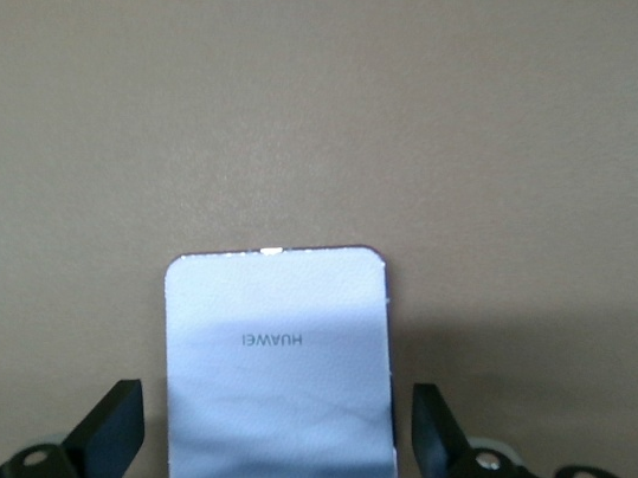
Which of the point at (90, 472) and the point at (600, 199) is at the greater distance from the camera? Of the point at (90, 472) and the point at (600, 199), the more distant from the viewpoint is the point at (600, 199).
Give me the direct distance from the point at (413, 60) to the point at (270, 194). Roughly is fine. The actual distance between the point at (413, 60) and the point at (270, 194) is close to 7 centimeters.
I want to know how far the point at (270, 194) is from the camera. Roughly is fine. The z-distance from the camera to the point at (270, 194) is 17 centimeters.
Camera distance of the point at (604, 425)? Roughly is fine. The distance from the camera to the point at (604, 425) comes out to 15 centimeters.
